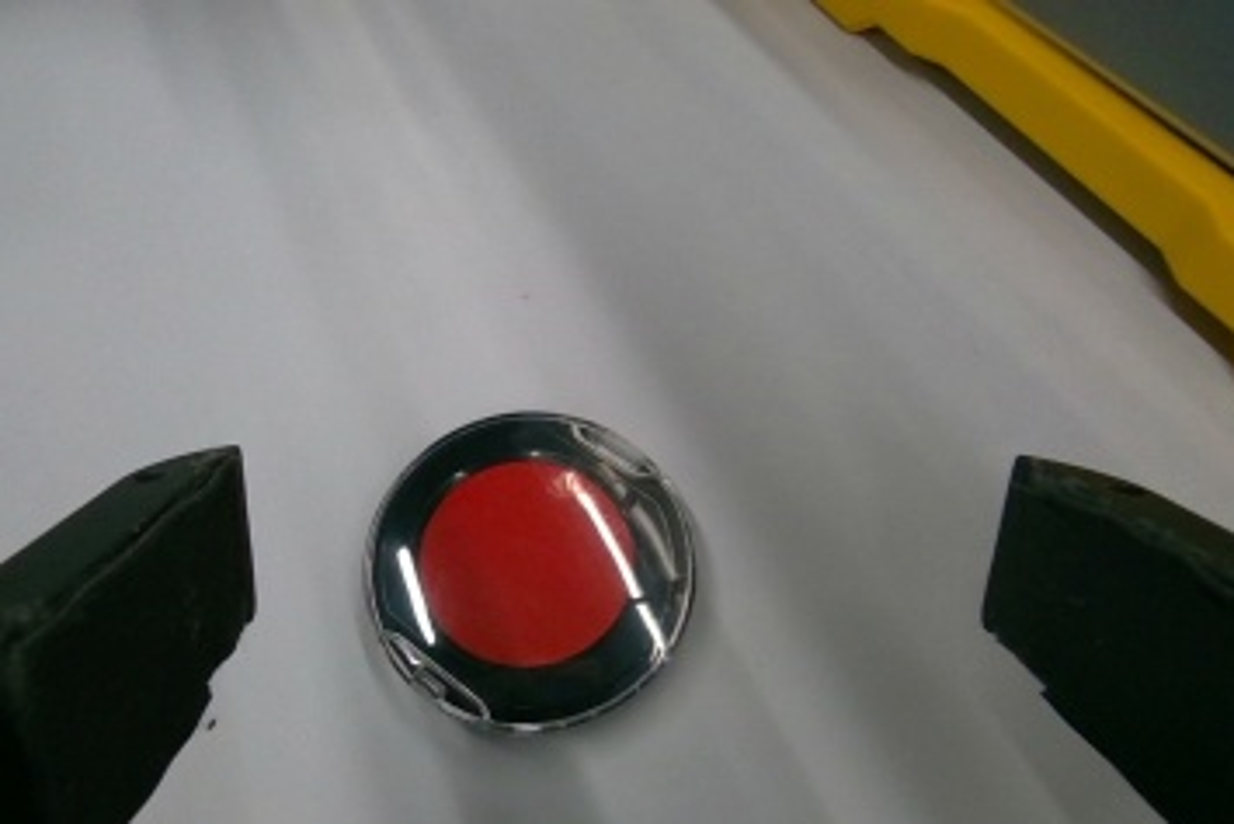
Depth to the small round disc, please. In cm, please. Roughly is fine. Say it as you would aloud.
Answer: fourteen centimetres
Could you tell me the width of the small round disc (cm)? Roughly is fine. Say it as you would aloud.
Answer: six centimetres
